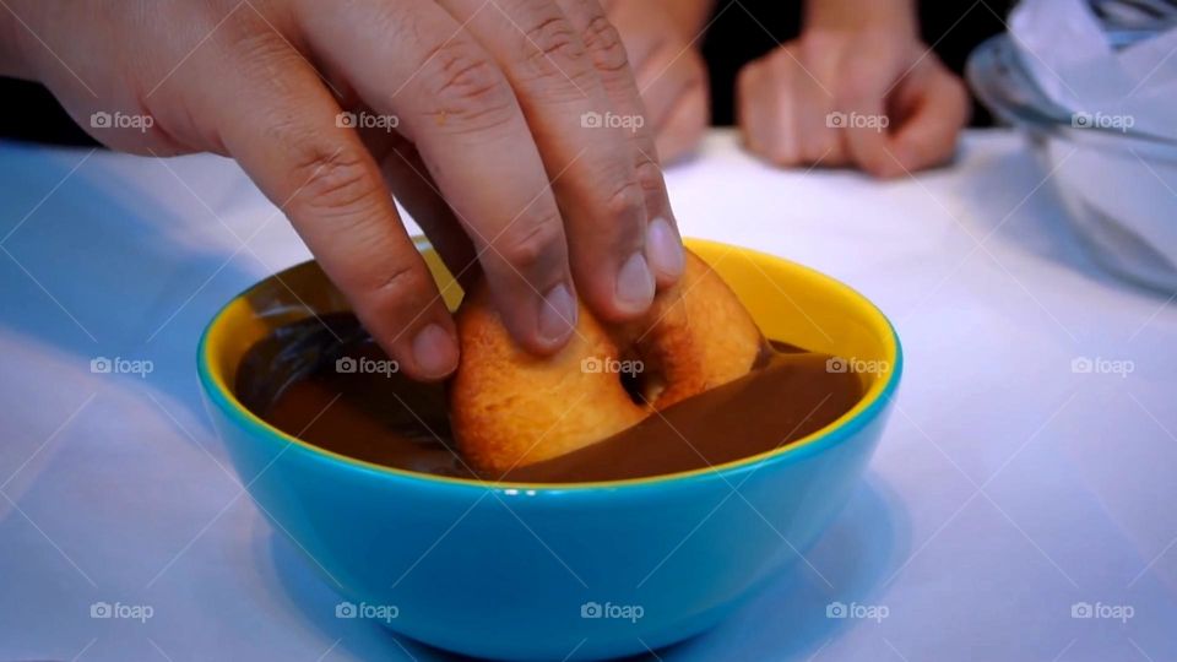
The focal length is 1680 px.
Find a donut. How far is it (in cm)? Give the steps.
Pixel: (594, 372)
Edge pixels: (451, 416), (753, 323)
Size in pixels = √((753 - 451)² + (416 - 323)²) = 316 px
Physical size ≈ 7.0 cm
Depth = focal length × physical size / size in pixels = 1680 × 7.0 / 316 = 37.2 cm
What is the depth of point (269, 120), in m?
0.37
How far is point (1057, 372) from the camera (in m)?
0.48
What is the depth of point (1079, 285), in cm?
54.3
